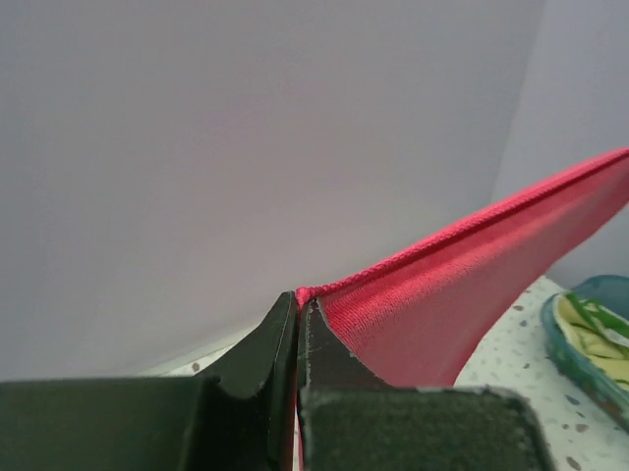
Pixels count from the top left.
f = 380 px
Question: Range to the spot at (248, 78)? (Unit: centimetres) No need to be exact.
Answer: ~50 centimetres

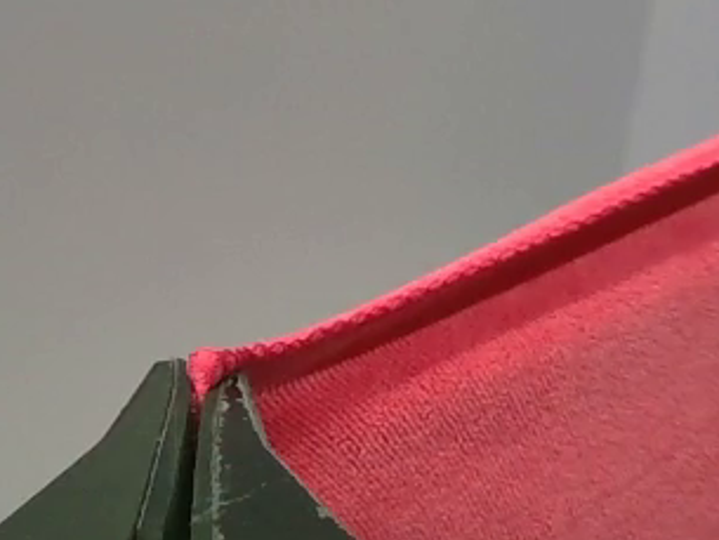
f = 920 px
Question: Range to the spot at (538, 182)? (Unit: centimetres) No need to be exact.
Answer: ~96 centimetres

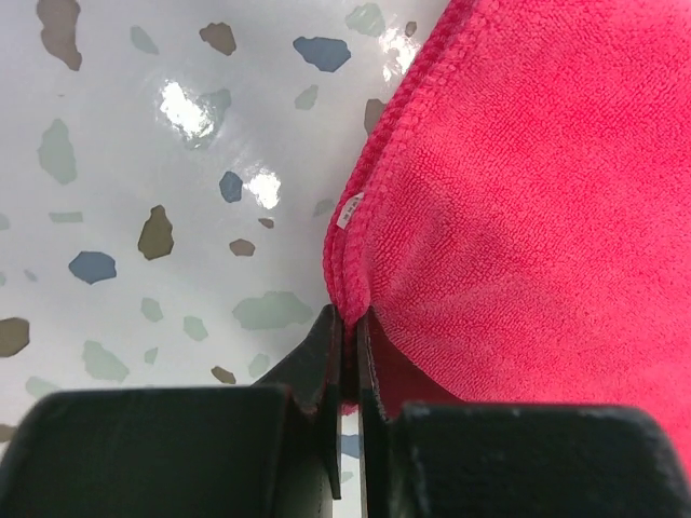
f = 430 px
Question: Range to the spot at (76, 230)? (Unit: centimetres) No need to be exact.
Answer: ~14 centimetres

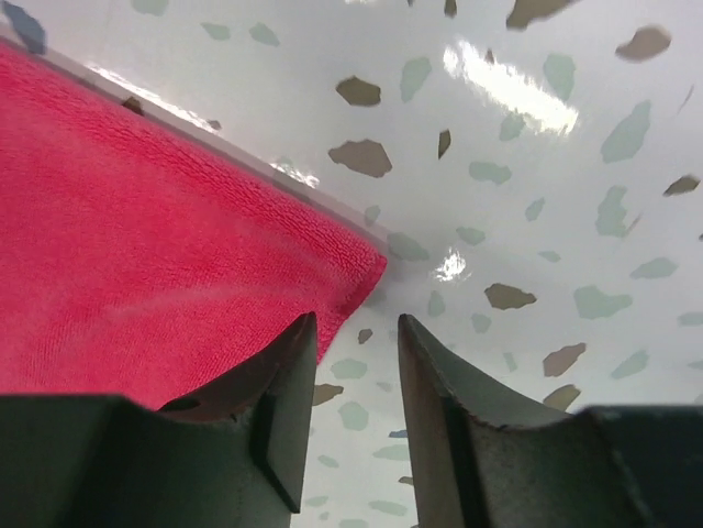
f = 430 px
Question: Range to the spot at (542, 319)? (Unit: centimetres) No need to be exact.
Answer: ~17 centimetres

